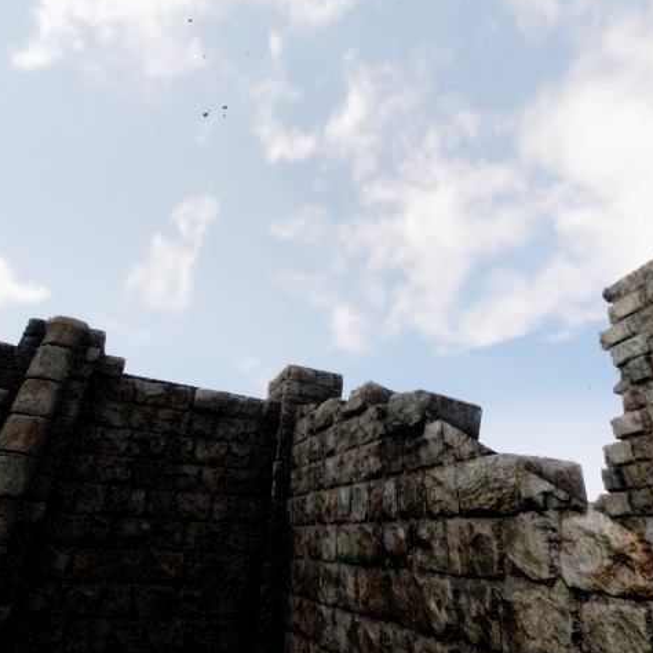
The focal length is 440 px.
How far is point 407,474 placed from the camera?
4996mm

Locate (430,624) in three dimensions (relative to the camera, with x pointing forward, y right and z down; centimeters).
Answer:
(414, 91, 268)

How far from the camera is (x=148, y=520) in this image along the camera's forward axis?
292 inches

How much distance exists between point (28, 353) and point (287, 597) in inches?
236

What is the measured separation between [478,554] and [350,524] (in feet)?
7.60

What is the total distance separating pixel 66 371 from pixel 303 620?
217 inches

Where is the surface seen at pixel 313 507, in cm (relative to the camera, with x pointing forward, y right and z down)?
(705, -24, 286)

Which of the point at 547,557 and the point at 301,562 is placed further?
the point at 301,562

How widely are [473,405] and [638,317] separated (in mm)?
5113

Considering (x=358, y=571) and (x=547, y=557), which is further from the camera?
(x=358, y=571)

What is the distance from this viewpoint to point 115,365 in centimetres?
809

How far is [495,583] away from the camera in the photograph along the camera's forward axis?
364 cm

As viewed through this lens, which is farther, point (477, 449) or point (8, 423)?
point (8, 423)

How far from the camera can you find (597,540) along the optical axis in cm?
304

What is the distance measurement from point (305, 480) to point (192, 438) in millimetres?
2311

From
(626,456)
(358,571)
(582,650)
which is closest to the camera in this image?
(582,650)

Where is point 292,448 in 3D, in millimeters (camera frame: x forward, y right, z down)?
(8620, -693, 2371)

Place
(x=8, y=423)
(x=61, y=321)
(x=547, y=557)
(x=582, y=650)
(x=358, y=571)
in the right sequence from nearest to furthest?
1. (x=582, y=650)
2. (x=547, y=557)
3. (x=358, y=571)
4. (x=8, y=423)
5. (x=61, y=321)

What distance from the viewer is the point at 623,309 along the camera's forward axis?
28.5 ft

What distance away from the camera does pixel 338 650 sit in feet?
17.7

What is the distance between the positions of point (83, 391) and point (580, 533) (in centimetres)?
744

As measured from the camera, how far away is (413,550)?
458cm

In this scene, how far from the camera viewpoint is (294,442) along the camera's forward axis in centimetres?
862
